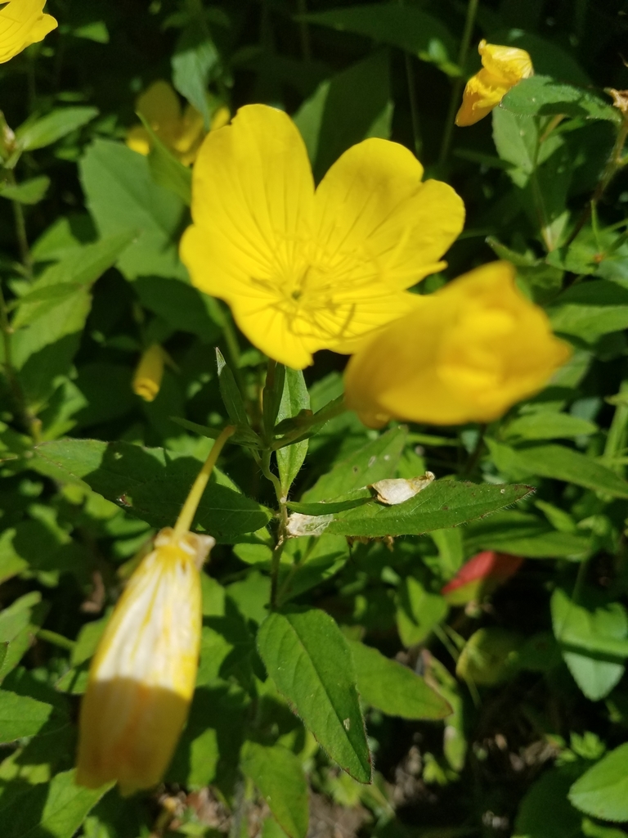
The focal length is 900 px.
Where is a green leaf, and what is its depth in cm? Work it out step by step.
Pixel: (150, 484)
Edges: (37, 448), (266, 523)
Apparent span = √((266 − 37)² + (523 − 448)²) = 241 px
Real span ≈ 4.5 cm
Depth = focal length × real span ÷ apparent span = 900 × 4.5 ÷ 241 = 16.8 cm
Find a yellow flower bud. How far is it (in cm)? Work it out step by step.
Pixel: (144, 668)
Edges: (109, 781), (184, 532)
Apparent span = √((184 − 109)² + (781 − 532)²) = 260 px
Real span ≈ 3.8 cm
Depth = focal length × real span ÷ apparent span = 900 × 3.8 ÷ 260 = 13.2 cm
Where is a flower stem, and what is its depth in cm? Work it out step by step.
Pixel: (200, 485)
Edges: (175, 537), (229, 425)
Apparent span = √((229 − 175)² + (537 − 425)²) = 124 px
Real span ≈ 2.0 cm
Depth = focal length × real span ÷ apparent span = 900 × 2.0 ÷ 124 = 14.5 cm
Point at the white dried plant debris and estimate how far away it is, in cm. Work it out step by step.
Pixel: (400, 488)
Edges: (377, 494), (432, 479)
Apparent span = √((432 − 377)² + (494 − 479)²) = 57 px
Real span ≈ 1.1 cm
Depth = focal length × real span ÷ apparent span = 900 × 1.1 ÷ 57 = 17.4 cm
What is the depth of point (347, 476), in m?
0.20
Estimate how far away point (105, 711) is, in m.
0.13
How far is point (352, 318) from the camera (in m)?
0.18
